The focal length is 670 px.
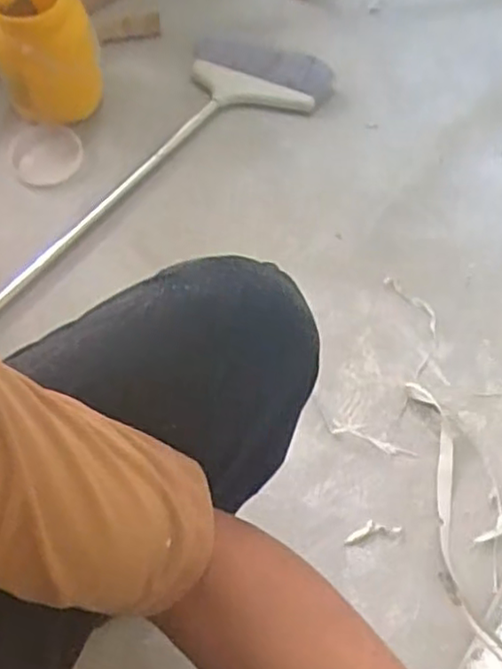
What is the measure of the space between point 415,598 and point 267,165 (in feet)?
2.335

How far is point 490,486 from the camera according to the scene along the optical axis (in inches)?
33.38

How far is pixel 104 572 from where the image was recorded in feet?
1.087

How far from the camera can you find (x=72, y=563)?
0.321 meters

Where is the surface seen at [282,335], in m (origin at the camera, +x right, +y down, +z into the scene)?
(0.020, 0.001, 0.434)

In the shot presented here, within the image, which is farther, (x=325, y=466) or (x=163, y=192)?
(x=163, y=192)

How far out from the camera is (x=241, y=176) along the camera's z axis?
1.064m

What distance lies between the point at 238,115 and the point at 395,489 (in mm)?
666

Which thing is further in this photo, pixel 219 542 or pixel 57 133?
pixel 57 133

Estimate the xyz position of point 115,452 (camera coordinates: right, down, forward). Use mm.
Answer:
(-72, 62, 353)

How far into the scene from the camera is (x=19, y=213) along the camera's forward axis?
108.5 centimetres

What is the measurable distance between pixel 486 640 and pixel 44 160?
966 mm

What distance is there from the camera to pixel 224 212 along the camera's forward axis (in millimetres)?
1027

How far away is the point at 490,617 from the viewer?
76.4 centimetres

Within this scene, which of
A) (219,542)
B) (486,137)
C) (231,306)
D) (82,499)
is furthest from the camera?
(486,137)

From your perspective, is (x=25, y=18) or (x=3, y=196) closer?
(x=25, y=18)

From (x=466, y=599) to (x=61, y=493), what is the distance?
62.0cm

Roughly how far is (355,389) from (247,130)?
1.608 ft

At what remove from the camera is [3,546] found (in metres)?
0.302

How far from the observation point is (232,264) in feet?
1.391

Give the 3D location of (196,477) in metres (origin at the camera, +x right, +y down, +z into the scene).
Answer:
(-0.032, 0.084, 0.389)

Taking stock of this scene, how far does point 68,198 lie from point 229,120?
30.5cm

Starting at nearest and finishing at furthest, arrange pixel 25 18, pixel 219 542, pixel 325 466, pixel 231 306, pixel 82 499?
1. pixel 82 499
2. pixel 219 542
3. pixel 231 306
4. pixel 325 466
5. pixel 25 18
